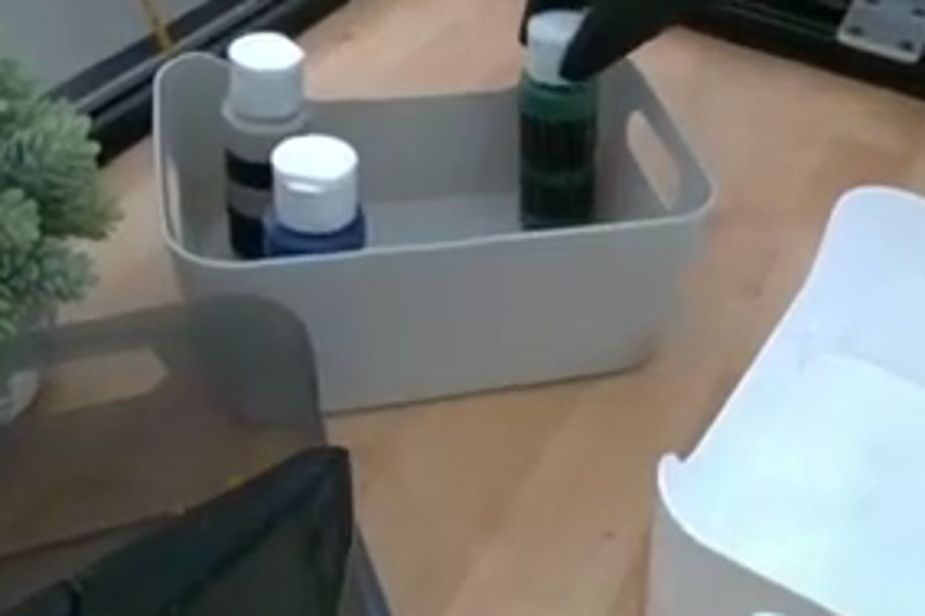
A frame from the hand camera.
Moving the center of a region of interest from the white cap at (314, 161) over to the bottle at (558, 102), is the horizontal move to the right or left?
Right.
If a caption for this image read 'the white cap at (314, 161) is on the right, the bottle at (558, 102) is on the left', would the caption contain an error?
Yes.
